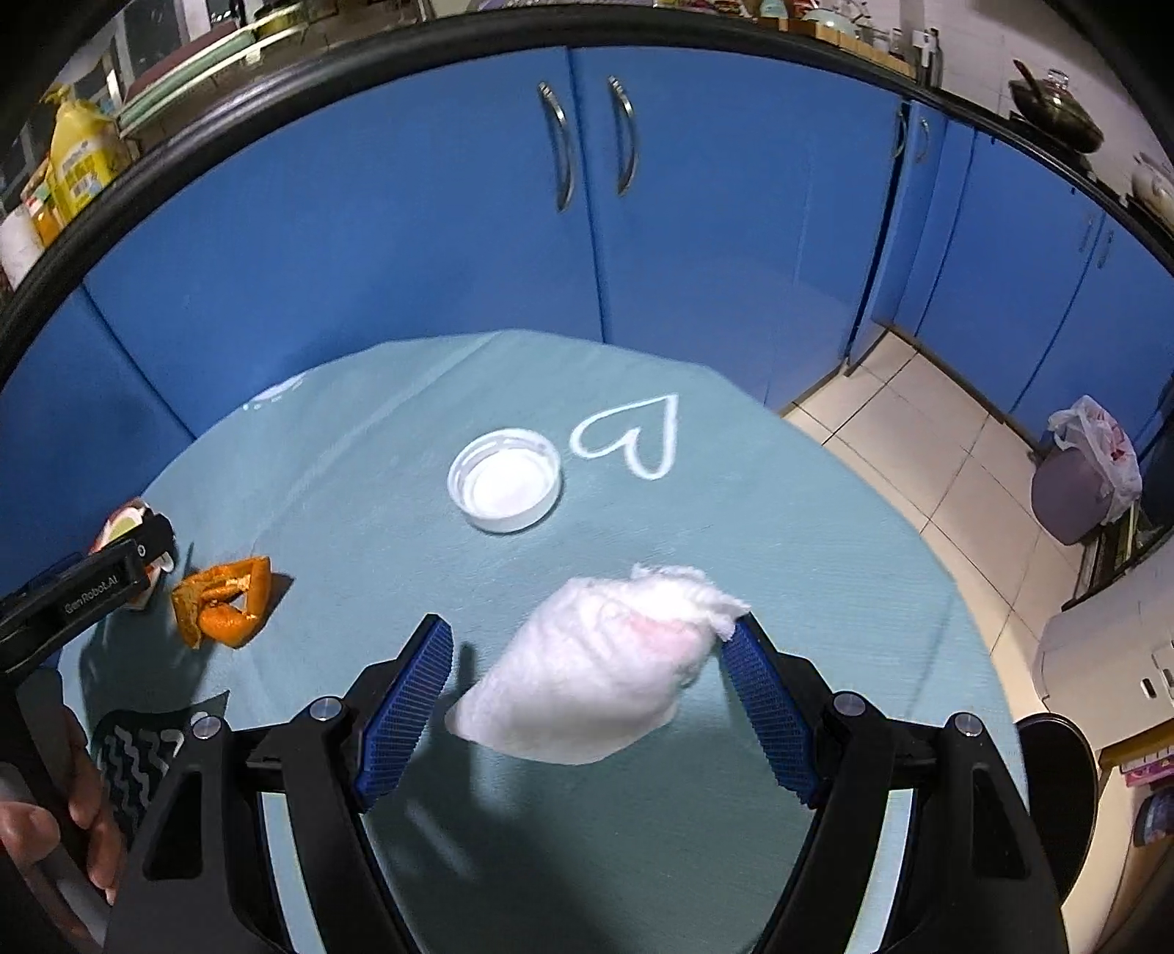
Q1. Is the right half of the image free of the part of the teal cloth at (808, 573)?
A1. no

Q2. If this photo were turned upside down, which would then appear higher in it: the white plastic lid or the crumpled white tissue?
A2. the crumpled white tissue

Q3. Compared with the white plastic lid, does the crumpled white tissue need the focus ring turned more toward minimum focus?
A3. yes

Q4. If detections are sorted by top-left-origin y in ascending order, which comes first, the crumpled white tissue or the white plastic lid?
A4. the white plastic lid

Q5. Would a camera move just long enough to touch the crumpled white tissue be too short to touch the white plastic lid?
A5. yes

Q6. Using clock directions with 12 straight ahead, is the teal cloth at (808, 573) nearer 3 o'clock or 9 o'clock for someone behind the camera facing the same way?
A6. 3 o'clock

